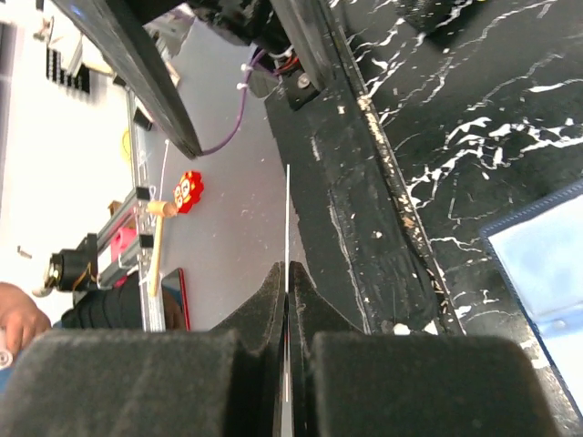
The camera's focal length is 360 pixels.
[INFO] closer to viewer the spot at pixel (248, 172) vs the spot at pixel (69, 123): The spot at pixel (248, 172)
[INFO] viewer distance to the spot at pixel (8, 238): 77.5 inches
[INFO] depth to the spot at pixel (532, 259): 9.6 inches
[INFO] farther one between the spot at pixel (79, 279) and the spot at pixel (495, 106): The spot at pixel (79, 279)
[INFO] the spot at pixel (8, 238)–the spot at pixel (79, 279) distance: 60.8 inches
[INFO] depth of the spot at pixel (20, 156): 82.3 inches
